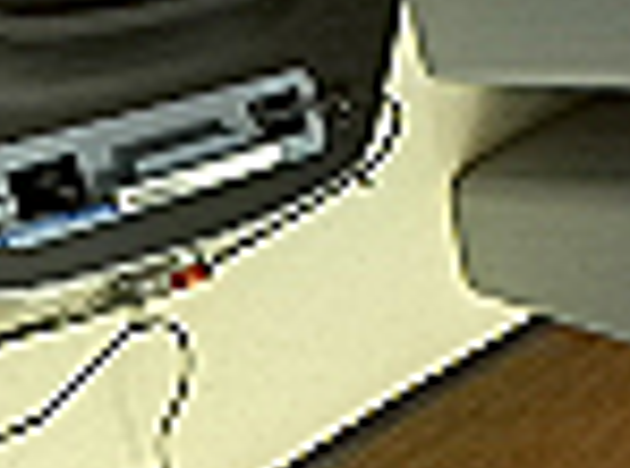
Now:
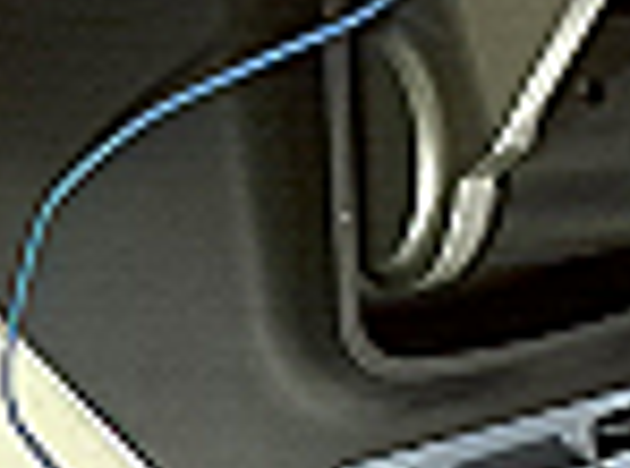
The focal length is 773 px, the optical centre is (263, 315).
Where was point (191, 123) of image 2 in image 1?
out of view
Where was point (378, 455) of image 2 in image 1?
[21, 140]
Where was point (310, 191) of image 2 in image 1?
out of view
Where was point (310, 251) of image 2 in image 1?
out of view
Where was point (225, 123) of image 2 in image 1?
out of view
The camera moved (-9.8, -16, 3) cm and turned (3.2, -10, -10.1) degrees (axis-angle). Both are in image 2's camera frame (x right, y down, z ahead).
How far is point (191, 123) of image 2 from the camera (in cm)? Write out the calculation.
In image 1: out of view, so can't triangulate
Estimated depth ≈ 34.1 cm
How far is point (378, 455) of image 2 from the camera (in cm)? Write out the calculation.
In image 1: (21, 140)
Lens distortion: small
Without the rotation = (21, 140) rotated by (-3.2, 10, 10.1) degrees = (193, 164)
Parallax in y = 164 - 455 = -291 px
Pixels from centre = 164 - 315 = -151 px
Depth = (focal length · move down - pixels from centre · move ahead) / parallax = (773 · (-16) - (-151) · 3) / (-291) = (-12368 - (-453)) / (-291) = -11915 / (-291) = 40.9 cm
